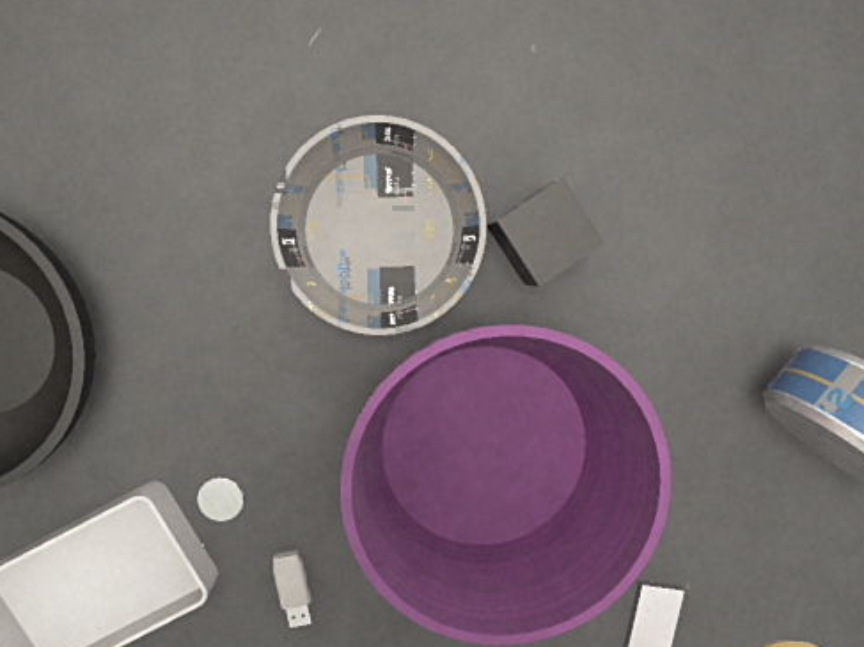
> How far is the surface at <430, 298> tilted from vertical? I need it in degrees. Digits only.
21
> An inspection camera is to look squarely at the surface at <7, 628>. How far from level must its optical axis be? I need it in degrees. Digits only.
0
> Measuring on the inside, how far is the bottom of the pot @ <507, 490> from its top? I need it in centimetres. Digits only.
7.1
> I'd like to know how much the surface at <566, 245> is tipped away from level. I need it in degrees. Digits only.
0
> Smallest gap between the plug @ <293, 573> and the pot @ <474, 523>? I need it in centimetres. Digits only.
5.3
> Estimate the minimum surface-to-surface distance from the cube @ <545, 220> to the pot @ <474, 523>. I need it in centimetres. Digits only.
2.1
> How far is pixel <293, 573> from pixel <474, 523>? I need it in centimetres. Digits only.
10.1
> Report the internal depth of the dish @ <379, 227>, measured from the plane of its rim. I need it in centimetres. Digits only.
2.7
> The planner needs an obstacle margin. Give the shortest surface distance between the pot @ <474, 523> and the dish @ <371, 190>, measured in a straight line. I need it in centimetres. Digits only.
0.9
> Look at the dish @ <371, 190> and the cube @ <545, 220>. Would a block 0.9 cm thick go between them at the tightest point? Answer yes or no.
no
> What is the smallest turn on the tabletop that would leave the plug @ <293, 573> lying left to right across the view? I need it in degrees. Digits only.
80
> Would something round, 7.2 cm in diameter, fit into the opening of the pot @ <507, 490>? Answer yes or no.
yes
